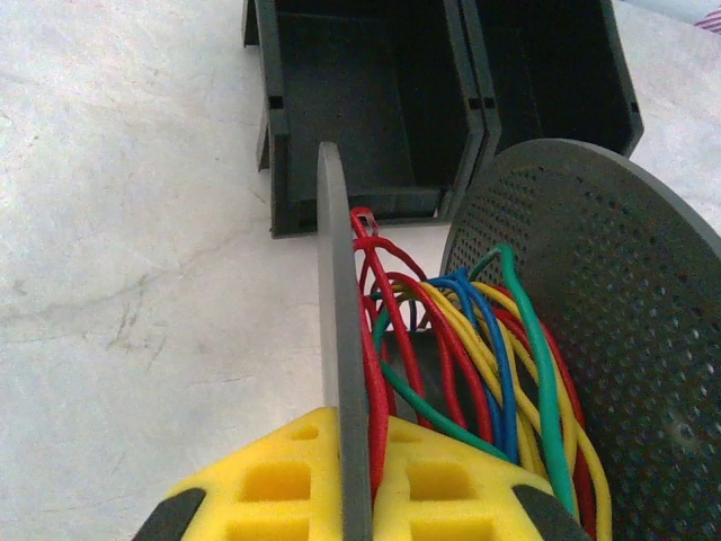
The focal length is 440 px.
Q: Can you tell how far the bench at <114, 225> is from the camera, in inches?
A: about 10.3 inches
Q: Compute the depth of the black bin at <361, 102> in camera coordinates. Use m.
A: about 0.319 meters
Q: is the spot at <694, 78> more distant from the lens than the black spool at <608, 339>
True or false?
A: true
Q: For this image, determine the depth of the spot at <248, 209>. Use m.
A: about 0.285 meters
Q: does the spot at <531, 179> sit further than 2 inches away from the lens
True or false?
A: true
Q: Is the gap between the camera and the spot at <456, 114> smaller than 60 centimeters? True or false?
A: true
